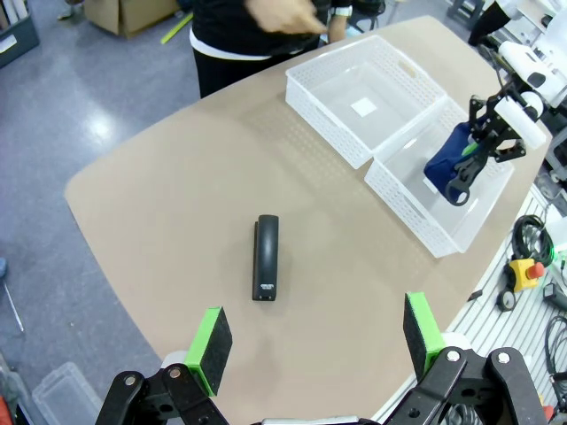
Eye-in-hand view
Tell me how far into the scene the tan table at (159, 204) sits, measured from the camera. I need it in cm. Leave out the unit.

47.5

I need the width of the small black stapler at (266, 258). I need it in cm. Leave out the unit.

3.3

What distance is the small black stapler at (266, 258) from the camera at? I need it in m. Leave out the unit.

0.421

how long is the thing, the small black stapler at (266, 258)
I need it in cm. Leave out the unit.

11.6

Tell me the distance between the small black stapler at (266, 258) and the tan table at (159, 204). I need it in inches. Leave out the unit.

7.6

